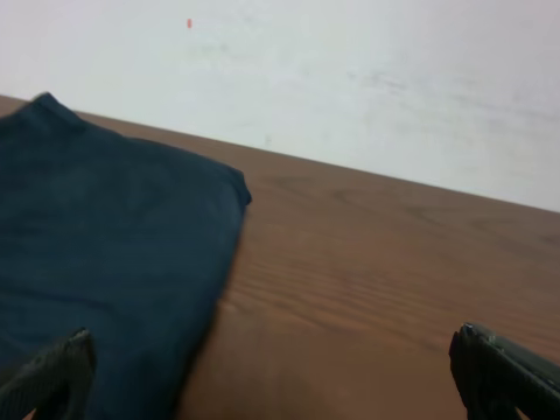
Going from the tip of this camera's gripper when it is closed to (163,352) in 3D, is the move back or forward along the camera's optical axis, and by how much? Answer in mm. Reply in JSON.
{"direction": "forward", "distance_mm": 135}

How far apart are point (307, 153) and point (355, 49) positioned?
0.547ft

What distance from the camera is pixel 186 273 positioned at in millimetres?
271

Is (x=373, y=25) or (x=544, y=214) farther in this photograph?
(x=544, y=214)

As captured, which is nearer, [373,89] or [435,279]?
[435,279]

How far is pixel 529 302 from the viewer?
40.2 centimetres

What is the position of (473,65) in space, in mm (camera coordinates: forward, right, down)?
(519, 264, -197)

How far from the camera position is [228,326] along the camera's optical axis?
304 mm

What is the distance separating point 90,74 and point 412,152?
52.1 centimetres

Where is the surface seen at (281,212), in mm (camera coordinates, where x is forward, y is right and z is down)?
(462, 2, 4)

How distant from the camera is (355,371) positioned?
29.1 cm

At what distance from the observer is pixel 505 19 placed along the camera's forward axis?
48.8cm

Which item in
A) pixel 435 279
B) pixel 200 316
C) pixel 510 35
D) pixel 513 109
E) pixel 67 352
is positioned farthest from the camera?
pixel 513 109

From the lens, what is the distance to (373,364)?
300mm

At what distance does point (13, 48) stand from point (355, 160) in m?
0.57

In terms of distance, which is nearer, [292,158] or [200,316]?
[200,316]

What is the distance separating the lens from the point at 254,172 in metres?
0.54

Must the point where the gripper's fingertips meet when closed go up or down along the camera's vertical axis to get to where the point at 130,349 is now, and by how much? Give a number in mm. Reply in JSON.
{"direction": "down", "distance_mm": 48}

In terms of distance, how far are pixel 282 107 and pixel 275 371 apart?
15.96 inches

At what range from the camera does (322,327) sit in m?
0.32

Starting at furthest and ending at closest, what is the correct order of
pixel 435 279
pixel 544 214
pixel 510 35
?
pixel 544 214
pixel 510 35
pixel 435 279

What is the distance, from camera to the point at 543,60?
507 millimetres

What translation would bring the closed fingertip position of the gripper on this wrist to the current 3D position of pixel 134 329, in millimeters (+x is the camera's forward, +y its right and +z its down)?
(134, -86, 39)

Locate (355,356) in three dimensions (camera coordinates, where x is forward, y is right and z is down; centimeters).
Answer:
(30.3, 6.0, 11.7)

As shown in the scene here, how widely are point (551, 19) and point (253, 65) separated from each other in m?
0.39

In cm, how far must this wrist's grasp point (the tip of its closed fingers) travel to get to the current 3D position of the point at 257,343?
21.3

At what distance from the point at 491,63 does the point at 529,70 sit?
52 millimetres
